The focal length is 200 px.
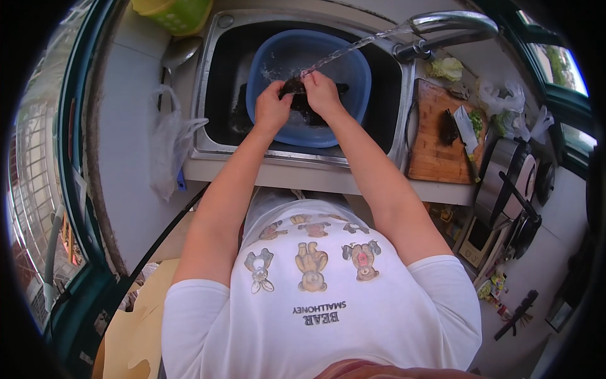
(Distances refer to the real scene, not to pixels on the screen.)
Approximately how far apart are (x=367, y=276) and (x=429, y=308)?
0.087 metres

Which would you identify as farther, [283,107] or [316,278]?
[283,107]

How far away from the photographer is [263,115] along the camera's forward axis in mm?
330

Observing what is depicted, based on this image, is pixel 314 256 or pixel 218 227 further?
pixel 218 227

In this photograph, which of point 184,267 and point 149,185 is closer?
point 184,267

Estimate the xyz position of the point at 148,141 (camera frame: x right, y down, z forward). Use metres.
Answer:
(-0.367, -0.117, 0.345)

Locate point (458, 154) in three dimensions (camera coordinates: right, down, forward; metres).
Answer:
(0.488, -0.114, 0.459)

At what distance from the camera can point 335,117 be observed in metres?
0.335

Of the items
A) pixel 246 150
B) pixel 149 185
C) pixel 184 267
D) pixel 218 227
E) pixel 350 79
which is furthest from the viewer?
pixel 350 79

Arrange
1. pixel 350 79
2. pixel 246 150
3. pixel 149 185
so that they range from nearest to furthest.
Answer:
pixel 246 150, pixel 149 185, pixel 350 79

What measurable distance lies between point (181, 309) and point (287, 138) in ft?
1.583

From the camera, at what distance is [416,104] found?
406 millimetres

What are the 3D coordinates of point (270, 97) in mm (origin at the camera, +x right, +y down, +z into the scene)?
(-62, -171, 332)

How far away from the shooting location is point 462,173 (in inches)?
19.09

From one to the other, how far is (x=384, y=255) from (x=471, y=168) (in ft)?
1.796

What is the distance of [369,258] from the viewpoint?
0.225 meters

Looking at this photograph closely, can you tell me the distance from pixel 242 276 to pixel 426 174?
512 mm

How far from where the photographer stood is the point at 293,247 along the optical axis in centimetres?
24.3

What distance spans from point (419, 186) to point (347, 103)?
1.090ft

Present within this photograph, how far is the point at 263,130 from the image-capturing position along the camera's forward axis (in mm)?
331

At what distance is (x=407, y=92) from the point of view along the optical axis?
0.404 metres

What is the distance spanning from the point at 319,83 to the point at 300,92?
0.156ft

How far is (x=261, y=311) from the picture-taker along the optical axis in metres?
0.173
